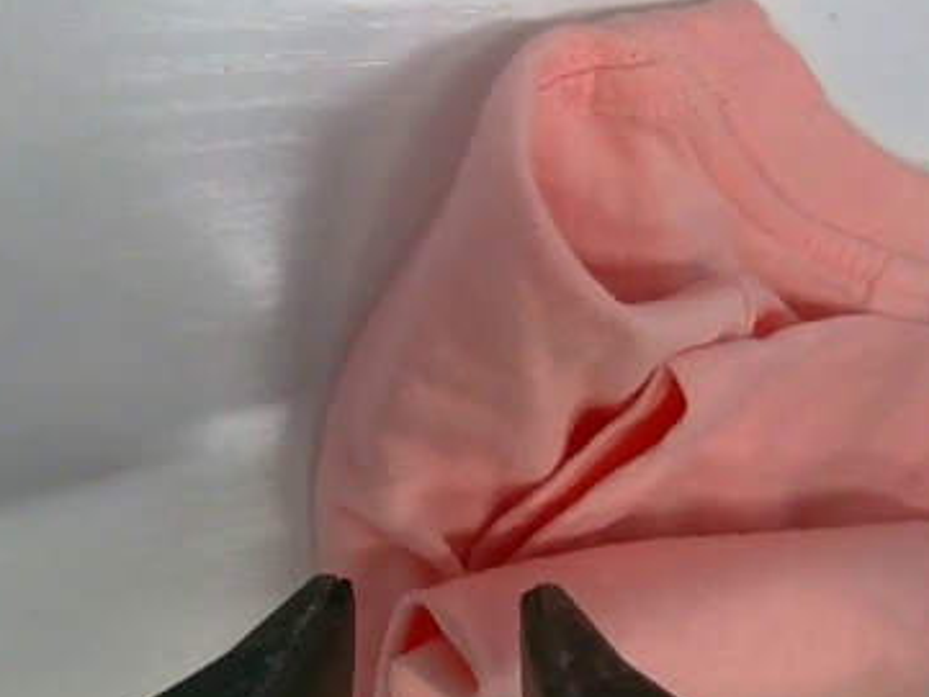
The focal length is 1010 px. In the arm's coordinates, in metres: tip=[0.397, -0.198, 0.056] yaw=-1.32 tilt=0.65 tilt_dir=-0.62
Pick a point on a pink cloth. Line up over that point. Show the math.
Pink cloth: at (804, 441)
Where the gripper would land: (366, 514)
Offset right in the image ≈ 0.110 m
Offset up in the image ≈ -0.017 m (measured parallel to the ground, though from here the point appears above the landing spot)
Image right, in the arm's axes = (cos(yaw), sin(yaw)) = (cos(-1.32), sin(-1.32)) = (0.248, -0.969)
Image up, in the arm's axes = (-sin(yaw), cos(yaw)) = (0.969, 0.248)
Move = offset right × image right + offset up × image up = 0.110 × (0.248, -0.969) + (-0.017) × (0.969, 0.248) = (0.011, -0.111) m
Target = tip + move = (0.397, -0.198) + (0.011, -0.111) = (0.408, -0.309) m
Length of the move = √(0.011² + (-0.111)²) = 0.112 m
Already lined up (within 0.02 m)? 0.112 ≥ 0.02, so no
